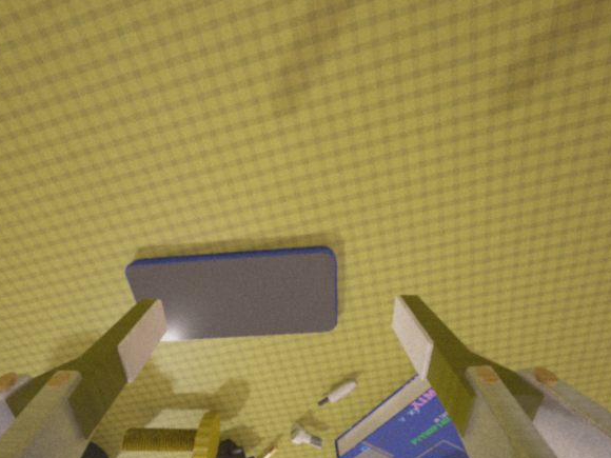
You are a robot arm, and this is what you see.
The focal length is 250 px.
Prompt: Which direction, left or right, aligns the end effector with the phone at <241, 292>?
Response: left

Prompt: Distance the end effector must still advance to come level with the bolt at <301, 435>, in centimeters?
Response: around 6.0 centimeters

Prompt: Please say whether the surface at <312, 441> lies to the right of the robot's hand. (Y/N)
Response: Y

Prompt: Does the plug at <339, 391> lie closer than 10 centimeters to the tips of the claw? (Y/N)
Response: N

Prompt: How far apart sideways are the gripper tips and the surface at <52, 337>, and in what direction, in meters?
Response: left by 0.187 meters

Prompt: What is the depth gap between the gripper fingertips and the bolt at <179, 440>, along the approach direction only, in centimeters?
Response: around 4.9 centimeters

